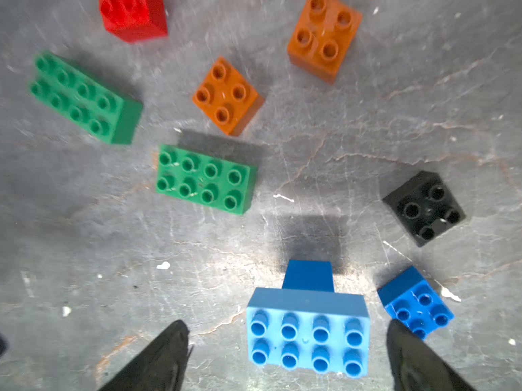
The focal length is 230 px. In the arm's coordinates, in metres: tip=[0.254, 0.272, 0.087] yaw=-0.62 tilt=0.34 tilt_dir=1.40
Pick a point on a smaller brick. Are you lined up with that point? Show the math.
Smaller brick: pixel (307, 276)
Spot straight below the gripper: (303, 259)
Error right in the image: about 0.003 m
Error up in the image: about -0.005 m
Image right, in the arm's axes = (cos(yaw), sin(yaw)) = (cos(-0.62), sin(-0.62)) = (0.814, -0.581)
Image up, in the arm's axes = (-sin(yaw), cos(yaw)) = (0.581, 0.814)
Move = error right * image right + error up * image up = 0.003 * (0.814, -0.581) + (-0.005) * (0.581, 0.814) = (0.000, -0.006) m
Target = tip + move = (0.254, 0.272) + (0.000, -0.006) = (0.254, 0.266) m
Length of the move = sqrt(0.000^2 + (-0.006)^2) = 0.006 m
Lined up (within 0.02 m)? 0.006 < 0.02, so yes
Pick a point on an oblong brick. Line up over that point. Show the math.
Oblong brick: pixel (306, 335)
Spot straight below the gripper: (303, 259)
Error right in the image: about 0.006 m
Error up in the image: about -0.020 m
Image right, in the arm's axes = (cos(yaw), sin(yaw)) = (cos(-0.62), sin(-0.62)) = (0.814, -0.581)
Image up, in the arm's axes = (-sin(yaw), cos(yaw)) = (0.581, 0.814)
Move = error right * image right + error up * image up = 0.006 * (0.814, -0.581) + (-0.020) * (0.581, 0.814) = (-0.007, -0.020) m
Target = tip + move = (0.254, 0.272) + (-0.007, -0.020) = (0.247, 0.252) m
Length of the move = sqrt((-0.007)^2 + (-0.020)^2) = 0.021 m
Lined up before the move (within 0.02 m)? 0.021 >= 0.02, so no
